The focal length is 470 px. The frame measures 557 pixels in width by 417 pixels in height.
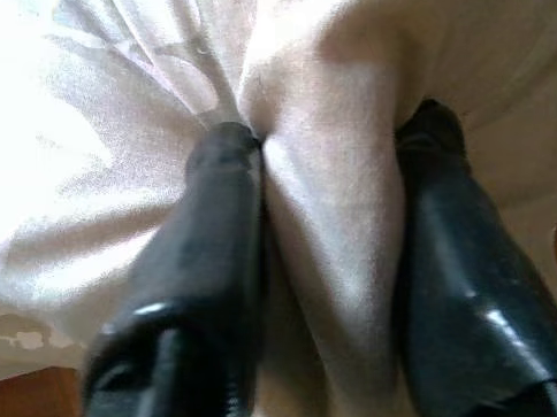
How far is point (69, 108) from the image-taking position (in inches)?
4.05

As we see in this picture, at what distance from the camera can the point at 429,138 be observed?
68 millimetres

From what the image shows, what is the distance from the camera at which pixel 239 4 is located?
0.077 metres

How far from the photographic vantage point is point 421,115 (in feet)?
0.235

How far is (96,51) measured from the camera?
0.328 feet

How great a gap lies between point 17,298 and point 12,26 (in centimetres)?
6.4

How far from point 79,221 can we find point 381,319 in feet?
0.244

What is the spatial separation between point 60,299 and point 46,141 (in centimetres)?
3.7

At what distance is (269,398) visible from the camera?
74 millimetres

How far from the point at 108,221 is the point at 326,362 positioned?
5.9 cm

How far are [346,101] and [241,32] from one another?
0.096ft

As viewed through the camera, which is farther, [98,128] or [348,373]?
[98,128]

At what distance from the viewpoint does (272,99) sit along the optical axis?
2.75 inches

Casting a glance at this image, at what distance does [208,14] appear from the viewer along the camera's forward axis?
0.085 m

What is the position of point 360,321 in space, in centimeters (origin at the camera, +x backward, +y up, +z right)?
(-6.3, -1.5, 1.1)

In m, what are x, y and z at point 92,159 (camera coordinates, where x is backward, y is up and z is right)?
(-0.104, 0.011, -0.041)

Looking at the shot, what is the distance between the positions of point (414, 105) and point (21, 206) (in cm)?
9.3

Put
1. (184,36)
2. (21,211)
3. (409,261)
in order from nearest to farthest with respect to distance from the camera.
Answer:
(409,261)
(184,36)
(21,211)

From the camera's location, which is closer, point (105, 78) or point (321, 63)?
point (321, 63)

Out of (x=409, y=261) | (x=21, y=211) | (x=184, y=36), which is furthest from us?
(x=21, y=211)

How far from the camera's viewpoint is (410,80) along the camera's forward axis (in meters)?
0.067

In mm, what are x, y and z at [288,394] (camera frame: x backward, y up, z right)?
(-74, -30, 2)

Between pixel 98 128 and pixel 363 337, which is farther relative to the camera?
pixel 98 128
